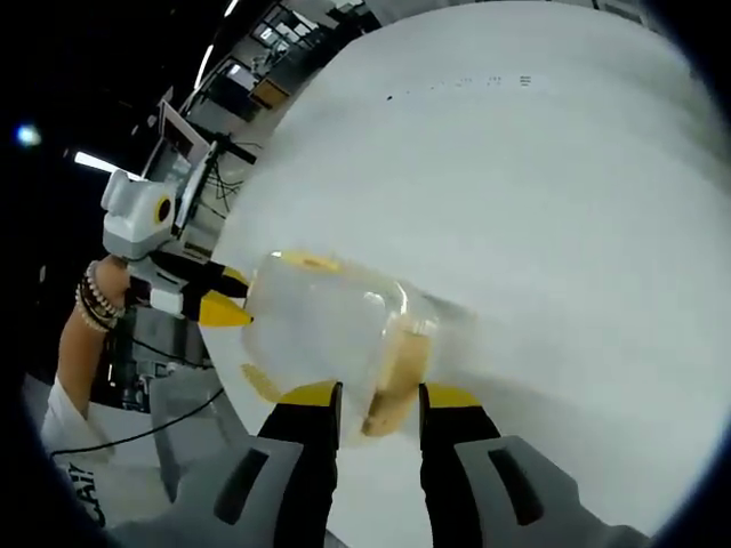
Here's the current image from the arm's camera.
> What distance is the spot at (232, 118) from the camera at? Tell me briefly.
4.092m or so.
> At what distance from the camera does the spot at (319, 152) appear? Tell me briefly.
Maybe 0.376m.
> Estimate how far from the lens the spot at (388, 251) is. Tell me briefly.
0.228m, roughly.
> what depth is the spot at (516, 163) at
Tell me briefly.
I'd estimate 0.172m.
> The spot at (337, 297) is how far from the spot at (446, 174)? Tell me briefly.
I'd say 0.160m.
> How far is the spot at (337, 297) from where the picture was taken? Tell me briefly.
Its depth is about 0.229m.
> What's the camera depth reading for the spot at (360, 347)? Tell me briefly.
0.200m.
> From the viewpoint of this shot, is the spot at (446, 174) under 0.1m away?
No
